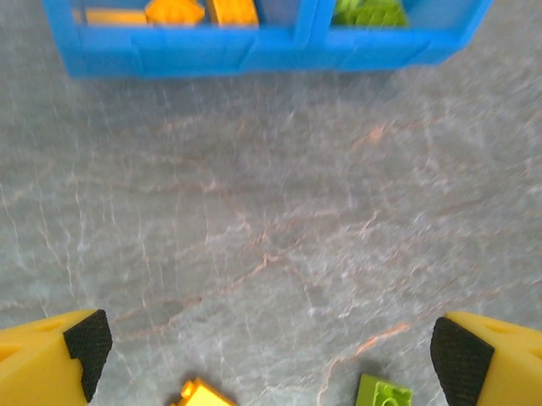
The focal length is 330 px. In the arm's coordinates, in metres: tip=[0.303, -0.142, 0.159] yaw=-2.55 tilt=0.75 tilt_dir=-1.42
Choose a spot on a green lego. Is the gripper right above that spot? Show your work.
Green lego: at (377, 392)
Spot straight below the gripper: (195, 297)
Offset right in the picture: about 0.130 m
Offset up in the picture: about -0.070 m
Picture right, in the arm's axes = (cos(yaw), sin(yaw)) = (cos(-2.55), sin(-2.55)) = (-0.830, -0.558)
Picture up, in the arm's axes = (-sin(yaw), cos(yaw)) = (0.558, -0.830)
Move = offset right * picture right + offset up * picture up = 0.130 * (-0.830, -0.558) + (-0.070) * (0.558, -0.830) = (-0.147, -0.014) m
Goal = tip + move = (0.303, -0.142) + (-0.147, -0.014) = (0.156, -0.156) m
Length of the move = sqrt((-0.147)^2 + (-0.014)^2) = 0.148 m
Lined up (within 0.02 m)? 0.148 >= 0.02, so no
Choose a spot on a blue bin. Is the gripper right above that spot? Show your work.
Blue bin: at (296, 38)
Spot straight below the gripper: (195, 297)
Offset right in the picture: about 0.050 m
Offset up in the picture: about 0.168 m
Picture right, in the arm's axes = (cos(yaw), sin(yaw)) = (cos(-2.55), sin(-2.55)) = (-0.830, -0.558)
Picture up, in the arm's axes = (-sin(yaw), cos(yaw)) = (0.558, -0.830)
Move = offset right * picture right + offset up * picture up = 0.050 * (-0.830, -0.558) + 0.168 * (0.558, -0.830) = (0.052, -0.167) m
Goal = tip + move = (0.303, -0.142) + (0.052, -0.167) = (0.355, -0.309) m
Length of the move = sqrt(0.052^2 + (-0.167)^2) = 0.175 m
Lined up (within 0.02 m)? 0.175 >= 0.02, so no
